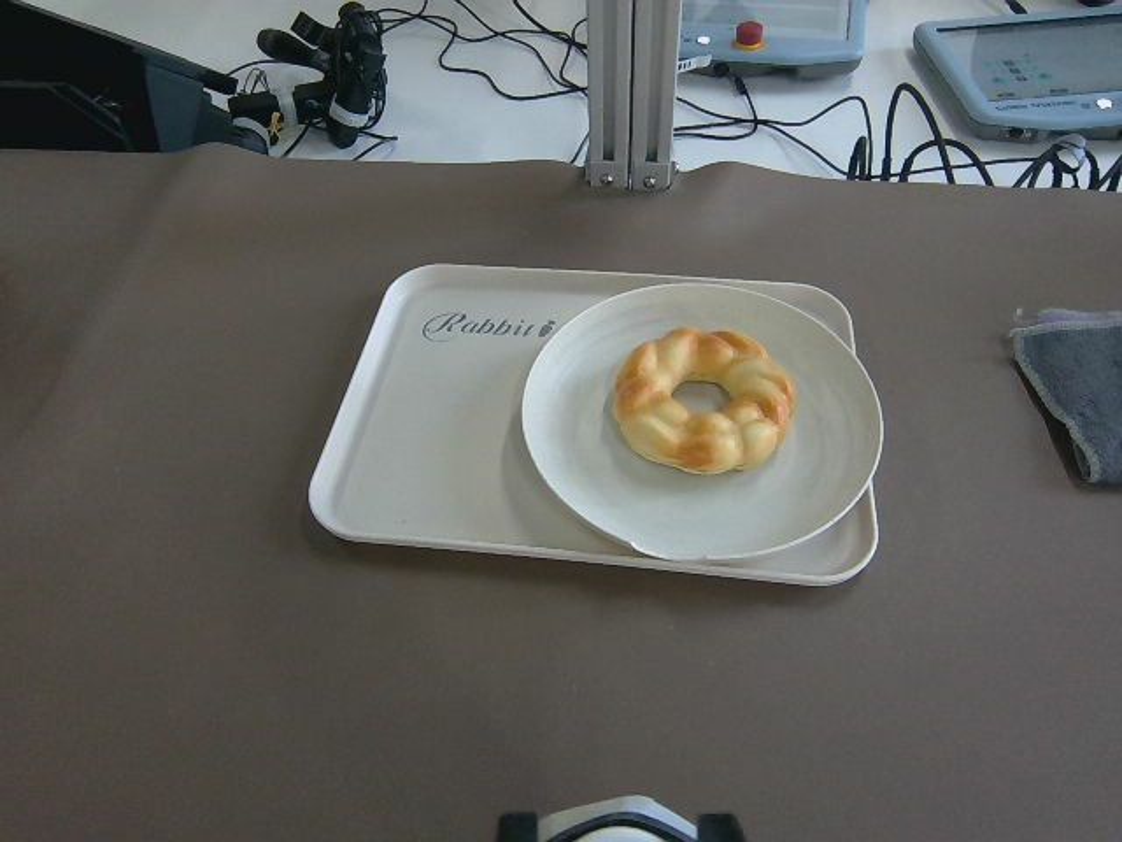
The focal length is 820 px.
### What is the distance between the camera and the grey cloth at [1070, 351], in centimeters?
Its depth is about 49.4 centimeters.

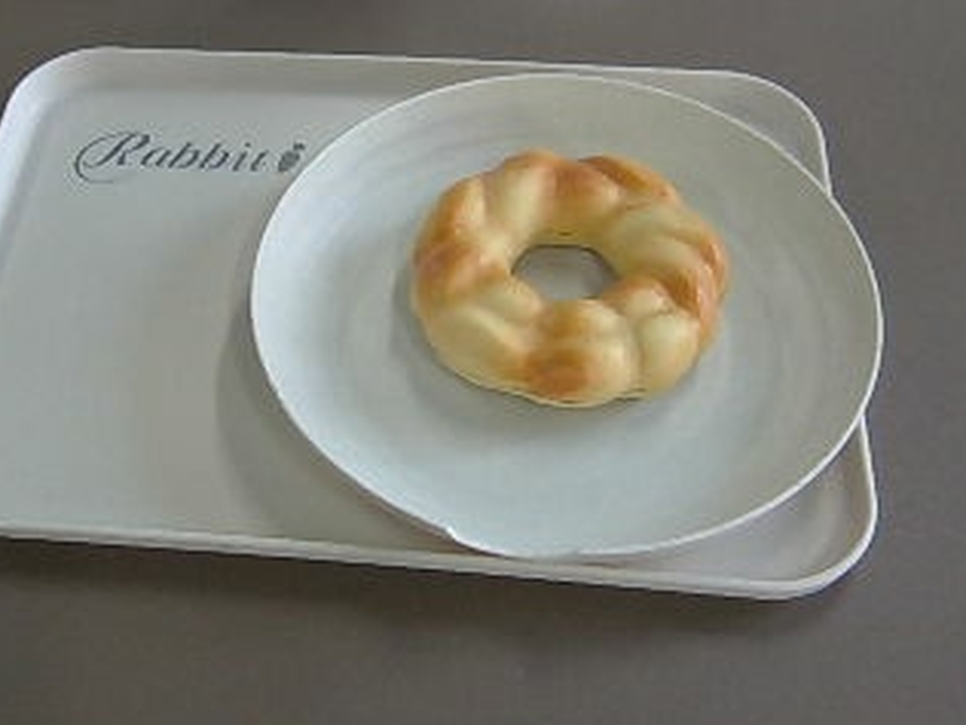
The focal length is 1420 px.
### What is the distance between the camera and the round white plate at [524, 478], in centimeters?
Its depth is about 43.7 centimeters.

